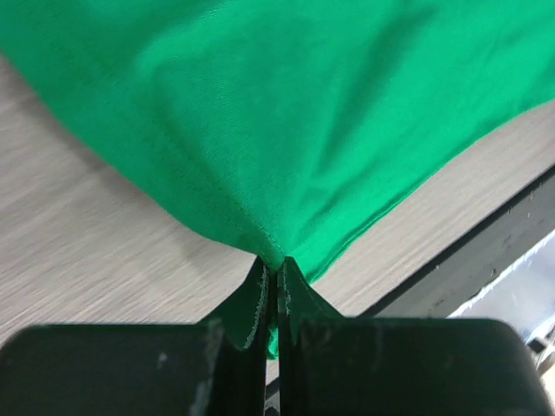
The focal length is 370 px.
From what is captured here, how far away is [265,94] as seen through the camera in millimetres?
159

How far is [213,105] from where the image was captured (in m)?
0.151

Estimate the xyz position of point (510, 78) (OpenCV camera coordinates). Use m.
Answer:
(0.150, -0.084, 0.234)

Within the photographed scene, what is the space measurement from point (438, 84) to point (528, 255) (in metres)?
0.332

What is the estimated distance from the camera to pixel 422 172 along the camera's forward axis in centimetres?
24.0

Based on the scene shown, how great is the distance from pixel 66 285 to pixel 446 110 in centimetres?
22.1

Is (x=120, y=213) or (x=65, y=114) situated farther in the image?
(x=120, y=213)

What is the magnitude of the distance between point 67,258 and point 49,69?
0.076m

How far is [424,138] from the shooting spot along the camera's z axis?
223 millimetres

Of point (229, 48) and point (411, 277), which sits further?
point (411, 277)

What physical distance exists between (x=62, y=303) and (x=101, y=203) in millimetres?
53

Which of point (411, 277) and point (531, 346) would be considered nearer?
point (411, 277)

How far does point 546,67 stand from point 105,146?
277 mm

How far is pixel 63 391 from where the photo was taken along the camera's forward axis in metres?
0.030

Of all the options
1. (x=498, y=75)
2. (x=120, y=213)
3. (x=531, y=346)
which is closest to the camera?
(x=120, y=213)

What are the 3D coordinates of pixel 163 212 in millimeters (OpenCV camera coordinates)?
(-51, 2, 165)

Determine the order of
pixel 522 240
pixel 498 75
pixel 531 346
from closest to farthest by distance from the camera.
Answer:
pixel 498 75, pixel 522 240, pixel 531 346

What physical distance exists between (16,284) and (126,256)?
0.042 metres

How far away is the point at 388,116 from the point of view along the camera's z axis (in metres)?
0.196

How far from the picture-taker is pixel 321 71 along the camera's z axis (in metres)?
0.167

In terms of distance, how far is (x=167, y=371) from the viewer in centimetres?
3.1

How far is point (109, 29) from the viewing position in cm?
12.1

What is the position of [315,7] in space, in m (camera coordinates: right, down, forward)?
(0.015, -0.082, 0.151)
